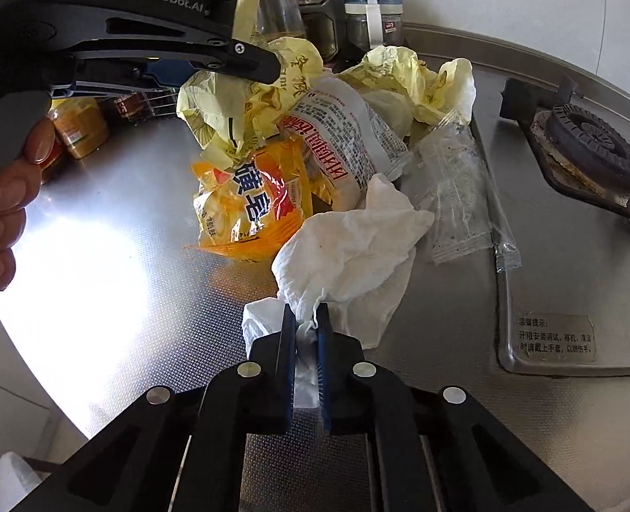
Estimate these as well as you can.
What's the distance from my viewpoint to the spot at column 525, row 281?
Approx. 11.9 centimeters
If I'm looking through this camera, how far away is the spot at column 88, row 397?
Approx. 11.3 centimeters
Checking: how far is the spot at column 280, row 200 from my camera right now?
Approx. 12.9 centimeters
The spot at column 489, row 202 — depth?
Approx. 15.7 centimeters
Is the spot at column 478, row 395 nearer to the camera than the spot at column 499, row 277, or the other way round?
The spot at column 478, row 395
